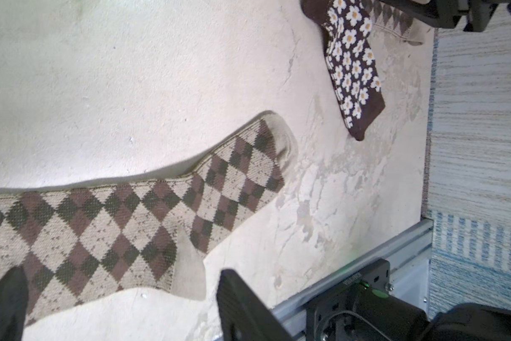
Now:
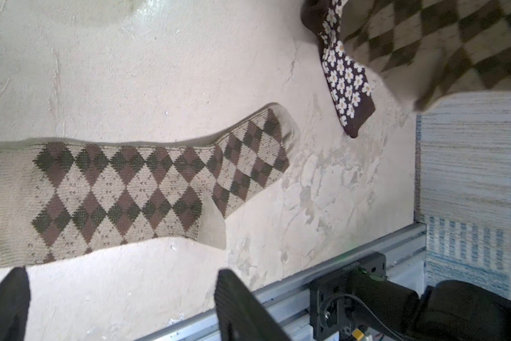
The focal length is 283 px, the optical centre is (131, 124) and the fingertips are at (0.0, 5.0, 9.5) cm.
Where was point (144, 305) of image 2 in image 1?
out of view
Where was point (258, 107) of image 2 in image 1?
[247, 119]
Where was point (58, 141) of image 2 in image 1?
out of view
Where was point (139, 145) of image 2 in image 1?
[94, 186]
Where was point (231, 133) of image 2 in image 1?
[215, 154]
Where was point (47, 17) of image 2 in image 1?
out of view
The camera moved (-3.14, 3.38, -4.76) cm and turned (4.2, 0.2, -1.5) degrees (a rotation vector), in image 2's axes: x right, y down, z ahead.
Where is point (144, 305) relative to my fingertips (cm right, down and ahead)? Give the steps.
Same point in image 1: out of view, so can't triangulate
Depth by eye ≈ 23.6 cm
Right of the camera ≈ 1.1 cm
Down from the camera ≈ 14.1 cm
From the fingertips = (right, down, depth) - fingertips = (1.1, 14.1, 23.6) - (0.0, 5.0, 9.5) = (1.1, 9.1, 14.1) cm
Would the fingertips close on that exact spot? no
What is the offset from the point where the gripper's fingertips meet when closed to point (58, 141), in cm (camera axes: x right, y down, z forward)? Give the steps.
Same point in image 1: out of view, so can't triangulate
Depth by eye ≈ 19.9 cm
Right of the camera = (x - centre x) * depth / focal length = (58 - 131) * 19.9 / 283 = -5.1 cm
Down from the camera = (y - centre y) * depth / focal length = (141 - 124) * 19.9 / 283 = 1.2 cm
From the fingertips = (right, down, depth) - fingertips = (-5.1, 1.2, 19.9) - (0.0, 5.0, 9.5) = (-5.1, -3.8, 10.4) cm
Would the fingertips close on that exact spot? no
